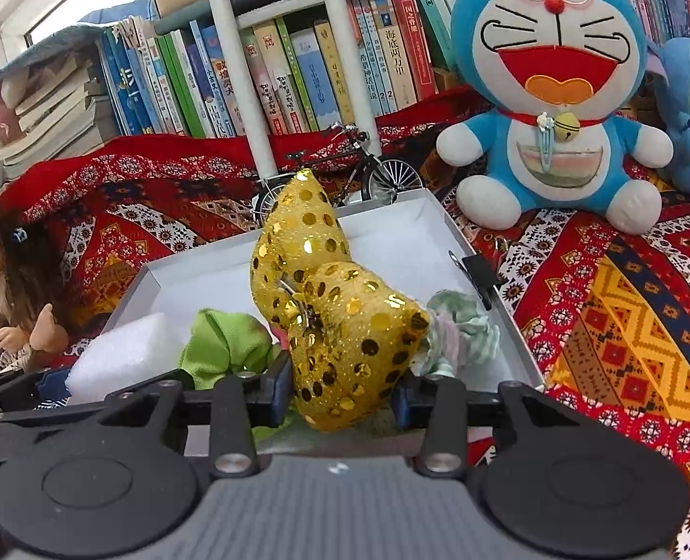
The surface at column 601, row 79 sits 18.1cm from the camera.
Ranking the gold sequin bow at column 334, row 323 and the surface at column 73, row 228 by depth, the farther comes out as the surface at column 73, row 228.
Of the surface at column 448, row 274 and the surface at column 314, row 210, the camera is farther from the surface at column 448, row 274.
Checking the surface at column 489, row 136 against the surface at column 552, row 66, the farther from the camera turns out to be the surface at column 489, row 136.
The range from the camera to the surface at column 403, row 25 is 29.3cm.
